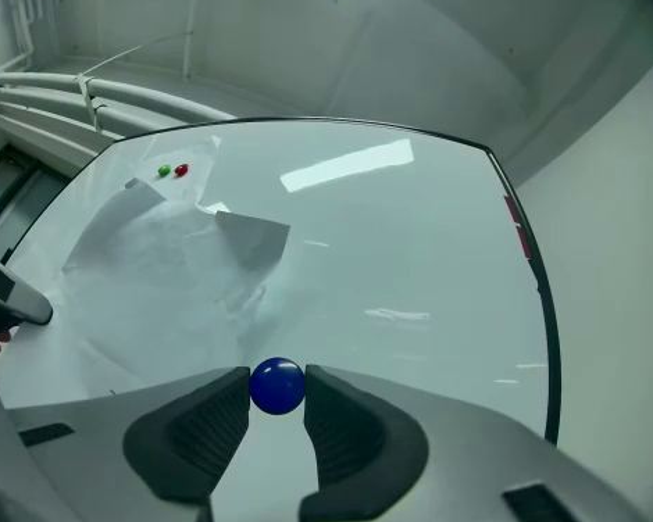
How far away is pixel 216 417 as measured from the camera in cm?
6.4

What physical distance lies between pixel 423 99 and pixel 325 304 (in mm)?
2049

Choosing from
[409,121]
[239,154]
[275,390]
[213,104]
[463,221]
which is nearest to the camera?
[275,390]

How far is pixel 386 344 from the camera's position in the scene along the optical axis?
0.164 m

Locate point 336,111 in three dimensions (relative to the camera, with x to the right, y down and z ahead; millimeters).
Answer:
(141, -1341, 1687)

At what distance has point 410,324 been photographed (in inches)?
6.90

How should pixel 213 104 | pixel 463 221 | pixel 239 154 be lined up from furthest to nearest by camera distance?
pixel 213 104
pixel 239 154
pixel 463 221

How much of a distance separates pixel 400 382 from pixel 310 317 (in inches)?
3.48

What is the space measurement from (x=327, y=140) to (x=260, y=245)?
0.273m

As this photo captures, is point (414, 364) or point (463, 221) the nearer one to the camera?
point (414, 364)

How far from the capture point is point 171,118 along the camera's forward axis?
2.395 feet

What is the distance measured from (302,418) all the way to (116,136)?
1.635 meters

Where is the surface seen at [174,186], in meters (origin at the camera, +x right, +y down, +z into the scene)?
(-0.251, -0.129, 0.283)

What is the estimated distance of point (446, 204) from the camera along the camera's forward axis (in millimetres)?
265

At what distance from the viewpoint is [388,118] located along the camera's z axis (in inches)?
65.96

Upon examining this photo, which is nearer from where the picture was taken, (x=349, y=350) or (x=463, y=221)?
(x=349, y=350)

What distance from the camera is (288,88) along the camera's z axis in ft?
5.056

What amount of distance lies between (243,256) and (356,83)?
1.970 metres

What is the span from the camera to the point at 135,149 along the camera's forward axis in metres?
0.409

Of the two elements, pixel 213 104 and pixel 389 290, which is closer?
pixel 389 290

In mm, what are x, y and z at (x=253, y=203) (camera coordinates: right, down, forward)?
(-93, -76, 257)

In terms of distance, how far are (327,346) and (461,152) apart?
43.0 centimetres

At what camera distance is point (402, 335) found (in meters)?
0.169
